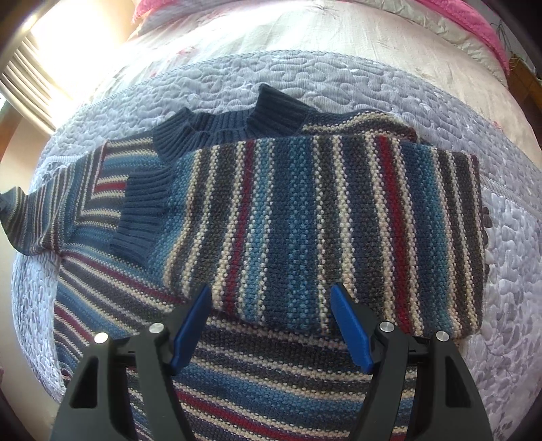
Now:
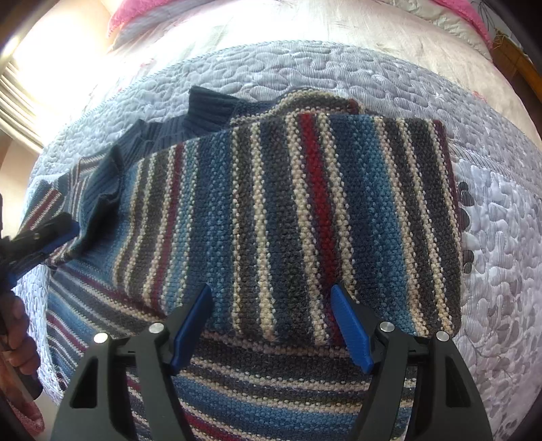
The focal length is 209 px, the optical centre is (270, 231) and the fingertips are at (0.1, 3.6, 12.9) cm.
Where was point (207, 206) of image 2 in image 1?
[288, 209]
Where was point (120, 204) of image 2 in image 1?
[171, 195]
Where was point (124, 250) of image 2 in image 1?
[179, 246]
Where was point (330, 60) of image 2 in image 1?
[384, 83]
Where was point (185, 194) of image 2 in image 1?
[261, 194]
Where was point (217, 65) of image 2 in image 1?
[274, 66]
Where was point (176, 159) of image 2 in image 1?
[247, 156]
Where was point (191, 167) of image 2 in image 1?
[266, 166]
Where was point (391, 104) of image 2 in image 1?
[435, 134]
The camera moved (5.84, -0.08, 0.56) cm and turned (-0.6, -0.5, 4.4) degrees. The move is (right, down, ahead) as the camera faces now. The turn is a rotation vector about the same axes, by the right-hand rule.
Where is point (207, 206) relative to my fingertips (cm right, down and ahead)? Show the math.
Match in image 1: (288, 209)
Lens distortion: small
Corrected for the turn = (288, 209) rotated by (0.6, 0.5, -4.4) degrees = (288, 205)
Parallax in x = 288 - 207 = 81 px
Pixels from centre = 288 - 270 = 18 px
Depth = (focal length * move right - pixels from centre * move ahead) / parallax = (209 * 5.84 - 18 * 0.56) / 81 = (1220.56 - 10.08) / 81 = 1210.48 / 81 = 14.9 cm
Right of the camera ~ -4.7 cm
Down from the camera ~ -1.8 cm
From the fingertips = (right, down, depth) - fingertips = (-4.7, -1.8, 14.9) - (0.1, 3.6, 12.9) = (-4.8, -5.4, 2.0) cm
Is that point where the fingertips would close? no
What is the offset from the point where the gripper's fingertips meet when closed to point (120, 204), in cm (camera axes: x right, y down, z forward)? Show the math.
Match in image 1: (171, 195)
Lens distortion: too large to triangulate
Depth ~ 16.6 cm
Right of the camera ~ -14.8 cm
Down from the camera ~ -2.7 cm
From the fingertips = (right, down, depth) - fingertips = (-14.8, -2.7, 16.6) - (0.1, 3.6, 12.9) = (-14.9, -6.3, 3.7) cm
Is that point where the fingertips would close? no
